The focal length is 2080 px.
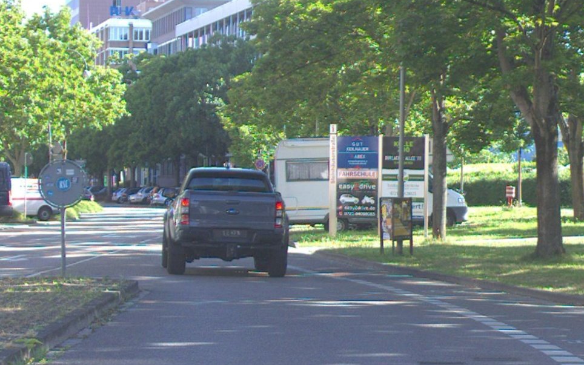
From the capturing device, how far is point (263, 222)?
111 ft

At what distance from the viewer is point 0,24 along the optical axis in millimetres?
76449

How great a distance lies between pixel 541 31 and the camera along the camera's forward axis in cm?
3777

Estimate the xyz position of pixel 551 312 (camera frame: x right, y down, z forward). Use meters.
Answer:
(3.10, 1.55, 24.70)

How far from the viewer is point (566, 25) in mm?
39475

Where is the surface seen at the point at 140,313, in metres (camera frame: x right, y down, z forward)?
(-1.63, 1.41, 22.48)

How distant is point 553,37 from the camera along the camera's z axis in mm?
38038

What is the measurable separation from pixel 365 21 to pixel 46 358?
32974 mm

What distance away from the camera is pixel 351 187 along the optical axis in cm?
5781

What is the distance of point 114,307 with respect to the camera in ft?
75.4

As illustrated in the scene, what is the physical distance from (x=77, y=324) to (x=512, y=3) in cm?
1897

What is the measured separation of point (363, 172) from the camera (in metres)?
57.5

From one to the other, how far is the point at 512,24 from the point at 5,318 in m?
22.4

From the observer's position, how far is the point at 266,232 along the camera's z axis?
3373 centimetres

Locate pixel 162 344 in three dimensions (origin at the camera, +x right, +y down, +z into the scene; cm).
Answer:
(-118, 147, 1896)
